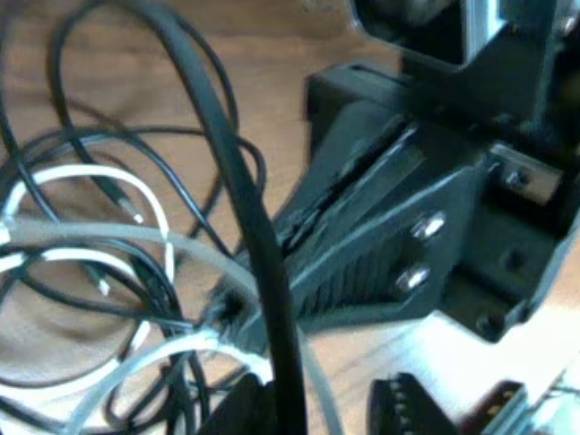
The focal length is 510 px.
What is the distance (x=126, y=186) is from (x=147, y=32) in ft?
0.321

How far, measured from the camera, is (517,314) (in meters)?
0.168

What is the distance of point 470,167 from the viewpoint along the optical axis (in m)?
0.143

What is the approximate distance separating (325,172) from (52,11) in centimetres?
22.6

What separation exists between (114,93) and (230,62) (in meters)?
0.088

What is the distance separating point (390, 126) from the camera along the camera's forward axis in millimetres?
148

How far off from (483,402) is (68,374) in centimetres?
43.3

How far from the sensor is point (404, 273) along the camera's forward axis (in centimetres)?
15.6

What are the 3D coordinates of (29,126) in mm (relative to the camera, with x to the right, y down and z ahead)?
(-136, -48, 280)

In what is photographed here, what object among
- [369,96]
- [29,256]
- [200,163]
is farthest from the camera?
[200,163]

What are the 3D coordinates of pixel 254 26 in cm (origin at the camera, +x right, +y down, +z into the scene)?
(-2.5, -13.9, 37.5)

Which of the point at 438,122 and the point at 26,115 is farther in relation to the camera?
the point at 26,115

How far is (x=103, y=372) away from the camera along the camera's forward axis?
0.968 ft

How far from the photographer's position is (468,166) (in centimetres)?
14.3

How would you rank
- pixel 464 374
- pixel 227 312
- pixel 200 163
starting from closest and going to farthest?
pixel 227 312 → pixel 200 163 → pixel 464 374

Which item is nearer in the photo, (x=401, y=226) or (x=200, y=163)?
(x=401, y=226)

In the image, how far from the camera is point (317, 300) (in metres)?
0.142

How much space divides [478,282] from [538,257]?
0.021 m

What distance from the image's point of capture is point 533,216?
0.155 m

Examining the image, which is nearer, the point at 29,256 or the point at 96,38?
the point at 29,256

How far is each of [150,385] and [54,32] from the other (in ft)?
0.680

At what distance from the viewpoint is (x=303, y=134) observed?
1.313 feet

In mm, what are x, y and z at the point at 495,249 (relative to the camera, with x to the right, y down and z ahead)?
(67, 11, 162)
